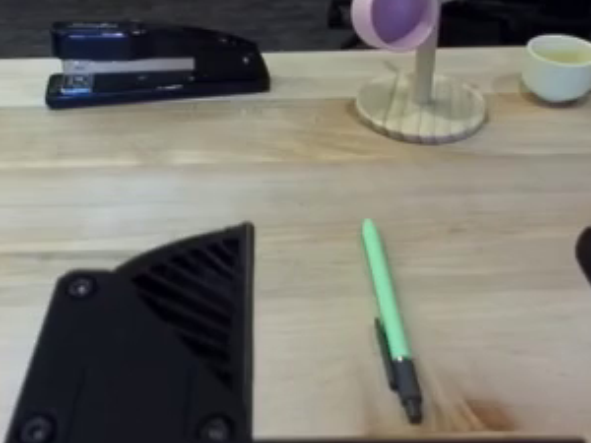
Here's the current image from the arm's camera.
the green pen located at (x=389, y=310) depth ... 39.5 cm
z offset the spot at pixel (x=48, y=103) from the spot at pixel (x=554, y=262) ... 12.7 cm
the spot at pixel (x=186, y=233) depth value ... 45.5 cm
